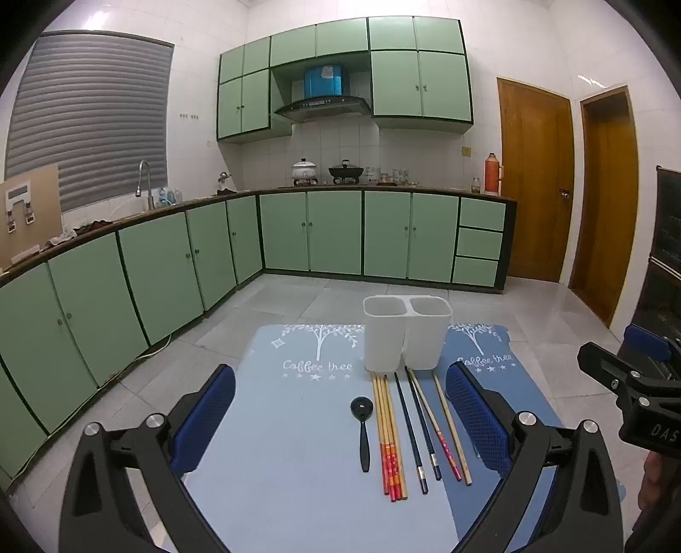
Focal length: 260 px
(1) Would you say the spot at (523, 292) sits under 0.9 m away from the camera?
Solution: no
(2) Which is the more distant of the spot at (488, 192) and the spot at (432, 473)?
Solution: spot at (488, 192)
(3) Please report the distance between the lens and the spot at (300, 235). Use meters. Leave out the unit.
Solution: 2.16
